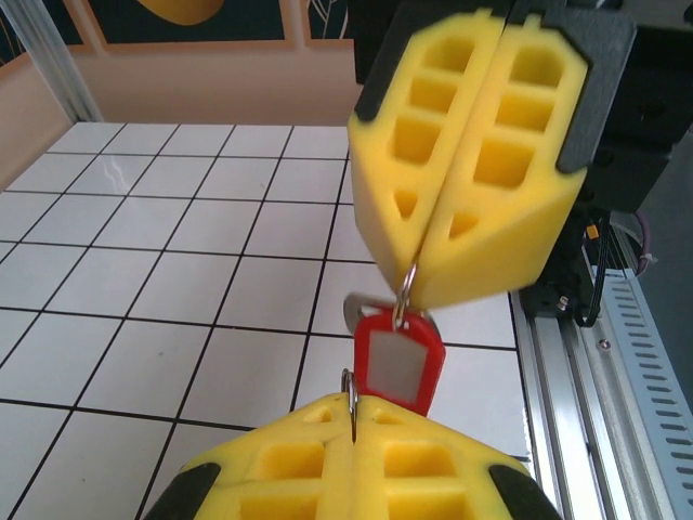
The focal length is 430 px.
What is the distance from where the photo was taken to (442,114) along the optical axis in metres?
0.099

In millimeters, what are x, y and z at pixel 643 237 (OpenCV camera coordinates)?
(330, -27, 468)

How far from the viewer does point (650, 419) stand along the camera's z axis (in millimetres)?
347

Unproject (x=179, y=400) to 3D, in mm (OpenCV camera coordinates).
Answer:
(-150, 125, 386)

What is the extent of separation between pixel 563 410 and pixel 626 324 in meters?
0.120

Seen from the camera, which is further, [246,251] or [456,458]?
[246,251]

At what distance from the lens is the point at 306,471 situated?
74 mm

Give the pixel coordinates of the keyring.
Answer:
(349,388)

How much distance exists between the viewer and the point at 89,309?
46.4 cm

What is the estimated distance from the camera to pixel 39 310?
468 mm

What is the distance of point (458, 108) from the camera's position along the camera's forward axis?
0.092m

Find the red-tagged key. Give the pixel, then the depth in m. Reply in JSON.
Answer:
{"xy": [399, 363], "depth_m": 0.102}

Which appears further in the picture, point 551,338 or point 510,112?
point 551,338

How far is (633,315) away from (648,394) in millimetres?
85

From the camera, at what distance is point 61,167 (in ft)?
2.164

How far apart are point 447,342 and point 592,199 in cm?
28.5

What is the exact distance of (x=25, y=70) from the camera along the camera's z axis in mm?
701

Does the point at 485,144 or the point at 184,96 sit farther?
the point at 184,96

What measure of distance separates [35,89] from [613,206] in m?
0.891
